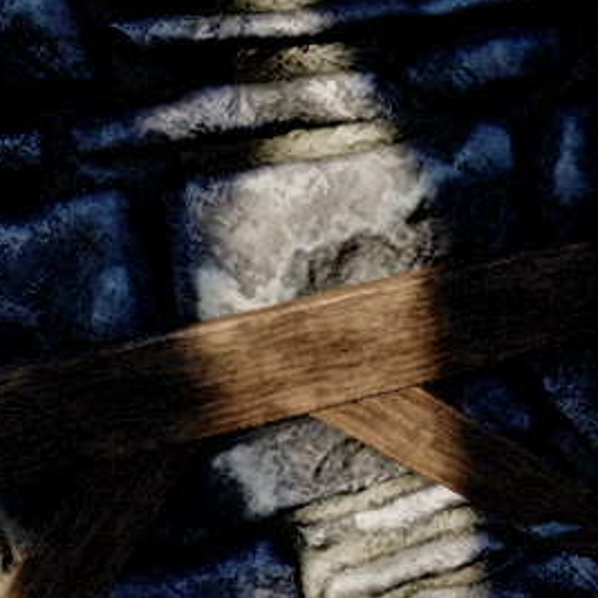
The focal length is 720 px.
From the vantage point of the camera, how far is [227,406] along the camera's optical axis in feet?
5.96

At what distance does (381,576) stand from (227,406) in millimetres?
686

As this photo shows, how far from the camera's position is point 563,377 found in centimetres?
196

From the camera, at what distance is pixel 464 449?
1911mm

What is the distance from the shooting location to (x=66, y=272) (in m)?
1.86

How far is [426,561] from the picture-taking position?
1.99 m

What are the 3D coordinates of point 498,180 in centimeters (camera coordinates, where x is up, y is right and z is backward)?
(30, 51, -184)

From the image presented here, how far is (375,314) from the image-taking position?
1806mm

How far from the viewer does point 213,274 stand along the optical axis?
6.05ft

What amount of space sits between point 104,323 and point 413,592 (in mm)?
1145

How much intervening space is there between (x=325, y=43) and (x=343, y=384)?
2.65 ft

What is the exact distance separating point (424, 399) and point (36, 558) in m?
1.04

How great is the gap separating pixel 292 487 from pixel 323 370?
1.17ft

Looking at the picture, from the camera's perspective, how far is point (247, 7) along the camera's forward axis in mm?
1849

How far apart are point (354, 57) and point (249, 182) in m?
0.39

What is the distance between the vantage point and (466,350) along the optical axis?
184 cm

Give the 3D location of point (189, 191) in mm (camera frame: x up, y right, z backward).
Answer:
(234, -236, -1846)

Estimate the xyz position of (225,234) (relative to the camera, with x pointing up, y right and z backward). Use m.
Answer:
(0.14, -0.16, -1.86)
